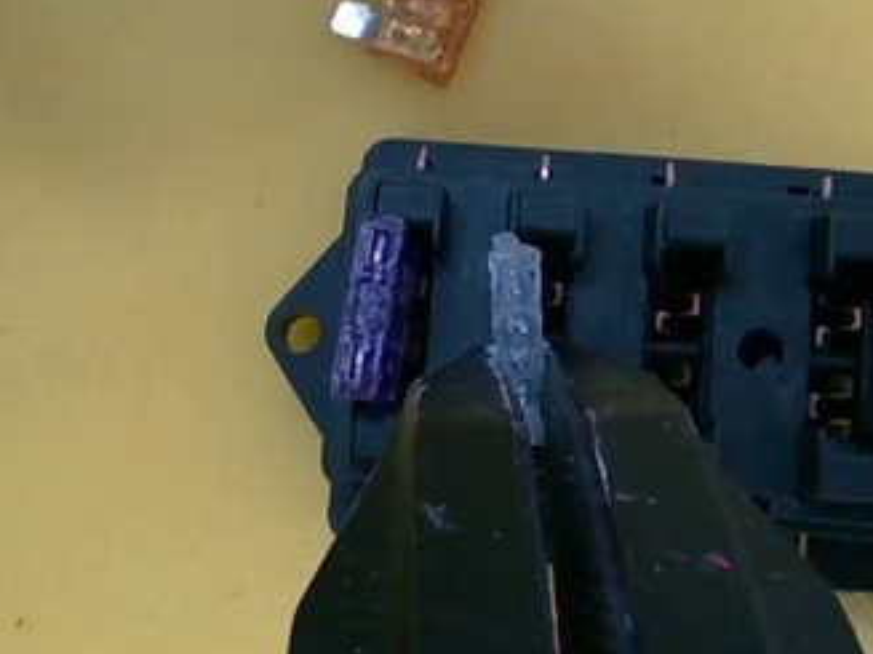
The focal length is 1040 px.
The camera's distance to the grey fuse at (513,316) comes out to 4.0 inches.
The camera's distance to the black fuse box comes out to 4.8 inches.
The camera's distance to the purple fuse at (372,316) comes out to 4.7 inches.
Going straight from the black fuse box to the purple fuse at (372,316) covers 2.1 inches.
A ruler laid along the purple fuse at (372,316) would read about 0.9 inches.
